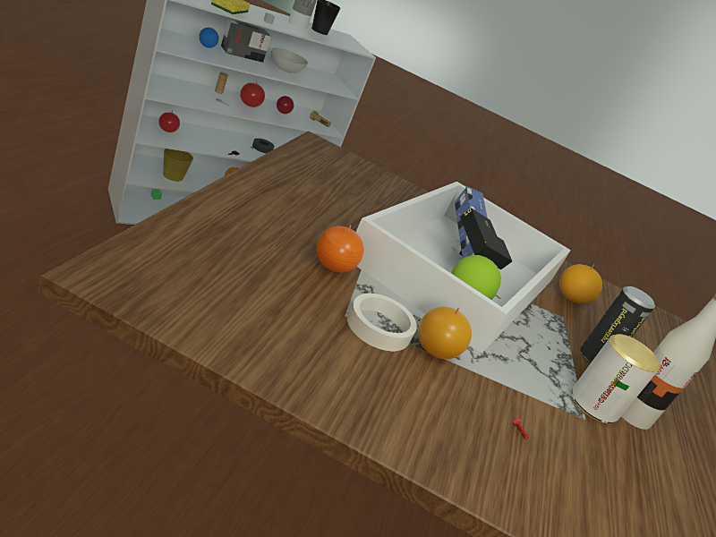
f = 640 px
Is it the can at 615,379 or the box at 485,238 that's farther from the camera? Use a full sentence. Between the can at 615,379 and the box at 485,238, the one lying at greater depth is the box.
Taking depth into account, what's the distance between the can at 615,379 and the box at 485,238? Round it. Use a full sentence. The direct distance between the can at 615,379 and the box at 485,238 works out to 0.3 m.
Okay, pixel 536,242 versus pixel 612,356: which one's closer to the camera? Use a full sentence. Comparing pixel 536,242 and pixel 612,356, the smaller distance from the camera belongs to pixel 612,356.
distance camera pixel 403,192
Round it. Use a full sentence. Pixel 403,192 is at a depth of 1.3 m.
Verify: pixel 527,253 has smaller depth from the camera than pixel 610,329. no
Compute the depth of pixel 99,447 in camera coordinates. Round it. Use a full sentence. The distance from the camera to pixel 99,447 is 1.3 m.
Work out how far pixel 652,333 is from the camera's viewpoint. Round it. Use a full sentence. In this image, the depth of pixel 652,333 is roughly 1.2 m.
